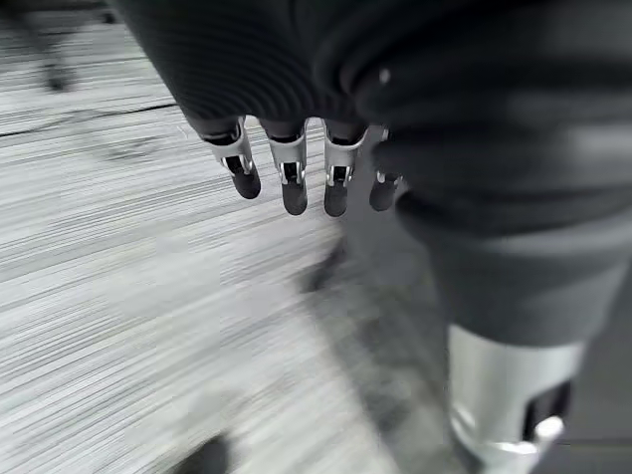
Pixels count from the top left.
Prompt: The point at (213, 238): more than 50 centimetres from the lens or not? (Y/N)
Response: Y

Prompt: The point at (394, 394): more than 90 centimetres from the lens or not? (Y/N)
Response: N

Prompt: The point at (277, 363): more than 26 centimetres from the lens or not? (Y/N)
Response: Y

Prompt: The point at (90, 86): more than 30 centimetres from the lens or not? (Y/N)
Response: Y

Prompt: The point at (468, 283): more than 10 centimetres from the lens or not? (Y/N)
Response: N

